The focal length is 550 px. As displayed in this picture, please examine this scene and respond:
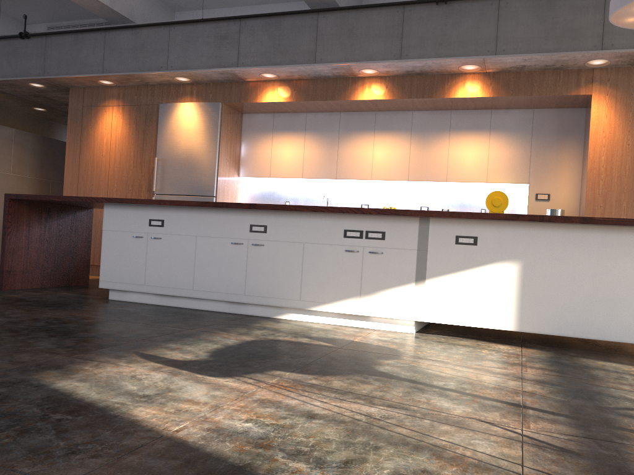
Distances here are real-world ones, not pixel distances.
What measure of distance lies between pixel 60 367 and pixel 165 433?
107cm

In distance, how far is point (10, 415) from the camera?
1.87 metres

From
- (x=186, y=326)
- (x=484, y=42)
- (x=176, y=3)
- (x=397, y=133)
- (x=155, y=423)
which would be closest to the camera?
(x=155, y=423)

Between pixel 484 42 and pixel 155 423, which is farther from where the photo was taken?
pixel 484 42

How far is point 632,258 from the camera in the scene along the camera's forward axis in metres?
3.80

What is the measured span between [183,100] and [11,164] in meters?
3.20

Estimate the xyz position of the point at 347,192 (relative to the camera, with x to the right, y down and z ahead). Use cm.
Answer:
(9, -79, 749)

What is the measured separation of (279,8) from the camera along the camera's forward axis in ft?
24.9

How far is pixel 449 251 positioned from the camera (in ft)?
13.7

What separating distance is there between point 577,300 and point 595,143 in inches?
103

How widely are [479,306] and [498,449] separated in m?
2.35

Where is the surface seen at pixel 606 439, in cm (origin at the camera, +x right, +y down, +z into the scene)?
(98, 70, 202)

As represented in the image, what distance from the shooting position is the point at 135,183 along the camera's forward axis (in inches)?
301

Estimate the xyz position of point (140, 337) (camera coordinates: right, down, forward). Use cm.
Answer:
(-125, 55, 342)

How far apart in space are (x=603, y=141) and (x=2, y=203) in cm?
833

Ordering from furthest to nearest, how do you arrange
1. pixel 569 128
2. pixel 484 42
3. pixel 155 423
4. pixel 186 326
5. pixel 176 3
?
pixel 176 3 → pixel 569 128 → pixel 484 42 → pixel 186 326 → pixel 155 423

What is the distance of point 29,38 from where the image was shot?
7578 mm

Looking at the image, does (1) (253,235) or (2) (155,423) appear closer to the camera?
(2) (155,423)

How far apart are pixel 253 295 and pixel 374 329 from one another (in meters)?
1.09

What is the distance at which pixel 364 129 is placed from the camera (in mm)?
7178

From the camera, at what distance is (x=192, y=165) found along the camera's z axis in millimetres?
7281

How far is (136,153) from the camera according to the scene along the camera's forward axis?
7.65 m

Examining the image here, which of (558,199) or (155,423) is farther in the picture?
(558,199)
